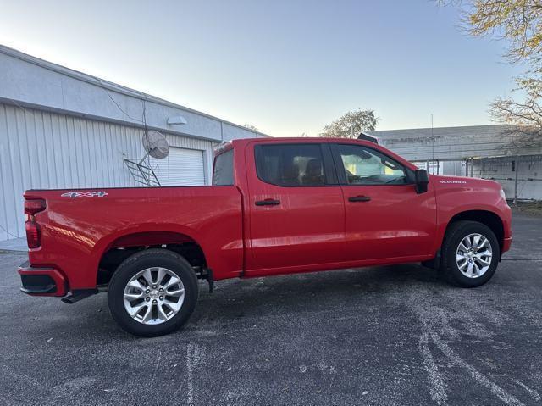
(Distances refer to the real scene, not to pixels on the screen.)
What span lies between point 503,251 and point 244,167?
3.75 metres

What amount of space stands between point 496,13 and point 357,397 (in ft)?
34.0

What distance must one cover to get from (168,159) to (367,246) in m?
11.2

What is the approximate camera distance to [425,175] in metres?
4.09

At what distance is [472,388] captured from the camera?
2.48m

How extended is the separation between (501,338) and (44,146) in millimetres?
10172

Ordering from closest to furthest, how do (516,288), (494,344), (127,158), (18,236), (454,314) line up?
(494,344) → (454,314) → (516,288) → (18,236) → (127,158)

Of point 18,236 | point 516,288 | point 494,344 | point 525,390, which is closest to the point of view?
point 525,390

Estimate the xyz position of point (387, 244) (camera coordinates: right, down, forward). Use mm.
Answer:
(1404, 500, 4164)

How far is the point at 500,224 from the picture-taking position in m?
4.68

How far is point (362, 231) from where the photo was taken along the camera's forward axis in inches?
160

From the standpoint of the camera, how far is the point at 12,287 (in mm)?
5238

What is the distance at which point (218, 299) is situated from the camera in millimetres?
4500

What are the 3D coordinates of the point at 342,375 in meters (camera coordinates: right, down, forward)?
(0.56, 1.34, 2.70)

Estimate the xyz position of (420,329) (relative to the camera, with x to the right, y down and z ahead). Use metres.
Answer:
(1.48, 1.25, 3.42)

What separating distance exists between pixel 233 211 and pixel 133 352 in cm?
161

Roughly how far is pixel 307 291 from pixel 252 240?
1.44 m

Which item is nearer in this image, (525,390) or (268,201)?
(525,390)

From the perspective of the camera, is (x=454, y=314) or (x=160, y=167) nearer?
(x=454, y=314)

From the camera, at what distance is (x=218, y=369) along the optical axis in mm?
2834

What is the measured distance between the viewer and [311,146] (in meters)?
4.09

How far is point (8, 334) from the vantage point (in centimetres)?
363
